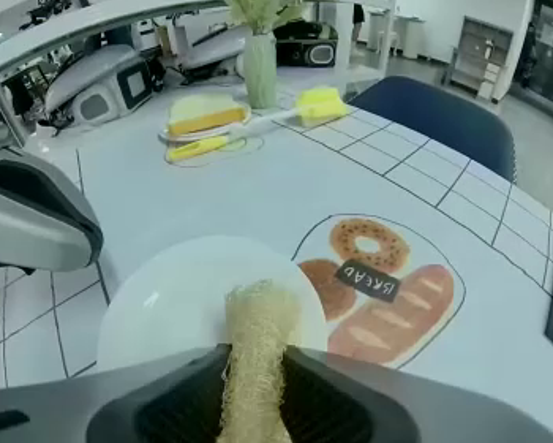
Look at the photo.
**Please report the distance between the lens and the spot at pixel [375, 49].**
The estimated depth of the spot at pixel [375, 49] from the camera is 3.552 meters.

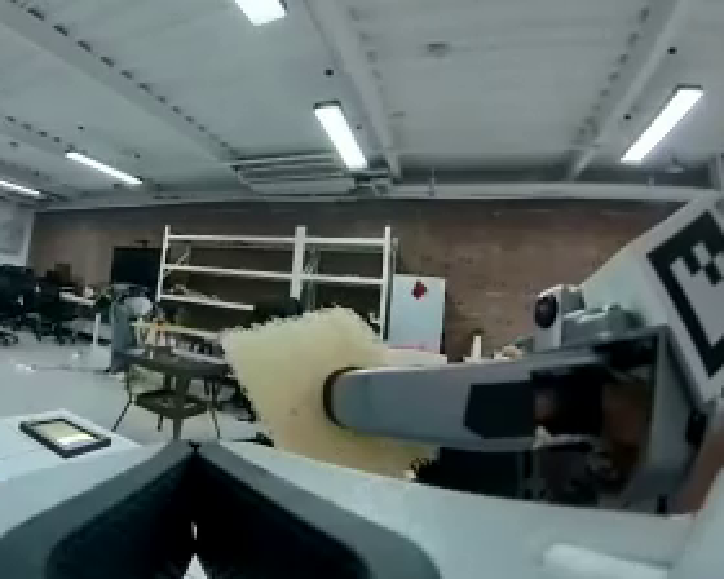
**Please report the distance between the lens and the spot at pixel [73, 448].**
The estimated depth of the spot at pixel [73, 448] from the camera is 0.524 meters.

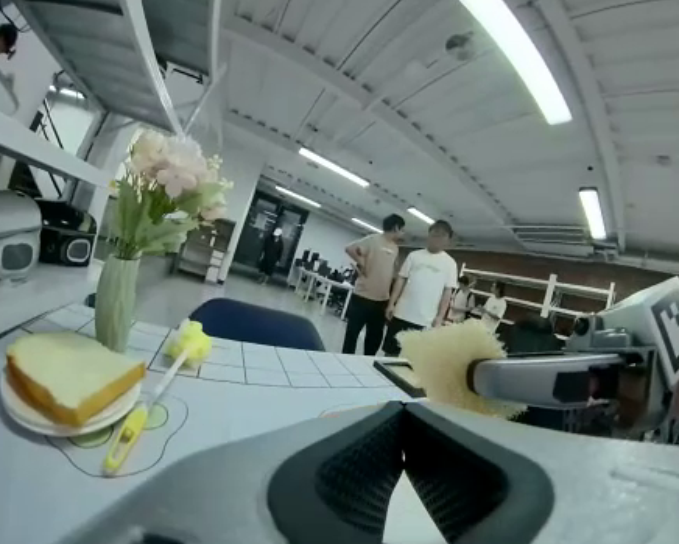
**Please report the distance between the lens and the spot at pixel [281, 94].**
The estimated depth of the spot at pixel [281, 94] from the camera is 2.810 meters.

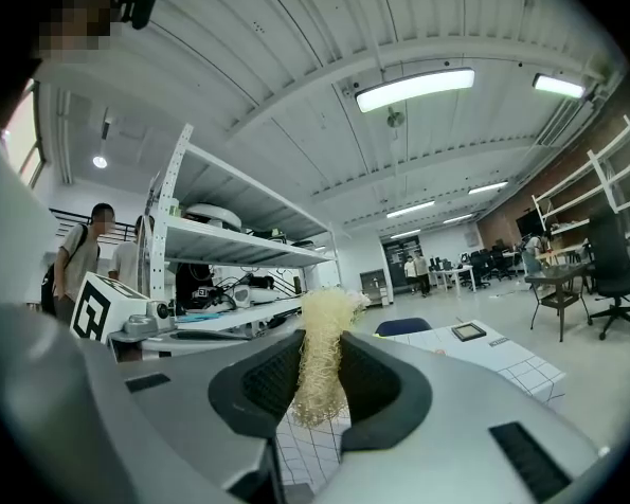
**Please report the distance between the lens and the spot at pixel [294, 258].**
The estimated depth of the spot at pixel [294, 258] from the camera is 1.601 meters.

